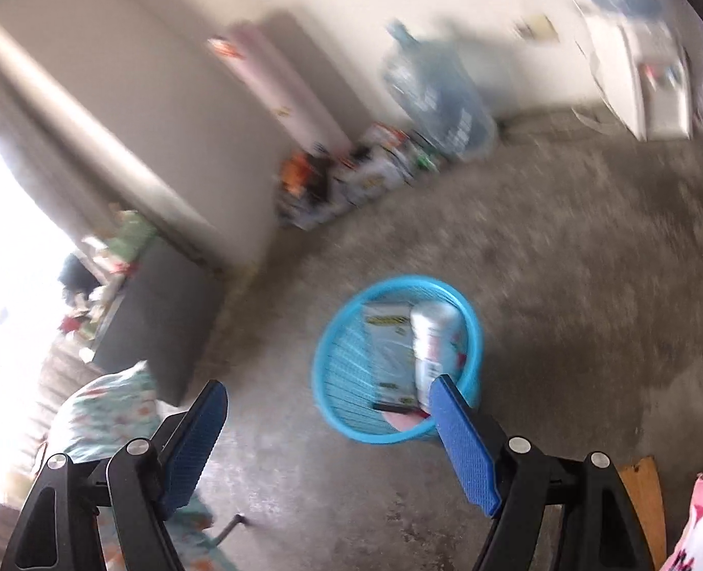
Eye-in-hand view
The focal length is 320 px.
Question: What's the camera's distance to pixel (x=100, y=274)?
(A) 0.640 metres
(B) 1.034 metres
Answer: B

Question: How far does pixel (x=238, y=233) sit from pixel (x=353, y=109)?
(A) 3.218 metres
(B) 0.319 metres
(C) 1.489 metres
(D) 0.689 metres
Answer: D

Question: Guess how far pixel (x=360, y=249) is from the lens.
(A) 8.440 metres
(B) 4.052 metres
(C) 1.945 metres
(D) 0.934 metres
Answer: D

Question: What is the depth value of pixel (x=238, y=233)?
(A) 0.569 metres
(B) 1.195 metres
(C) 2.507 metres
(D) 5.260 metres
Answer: B

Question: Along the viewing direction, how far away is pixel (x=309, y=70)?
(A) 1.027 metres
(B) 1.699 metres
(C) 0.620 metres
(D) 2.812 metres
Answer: A

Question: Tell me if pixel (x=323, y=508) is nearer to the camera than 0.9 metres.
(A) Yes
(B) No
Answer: A

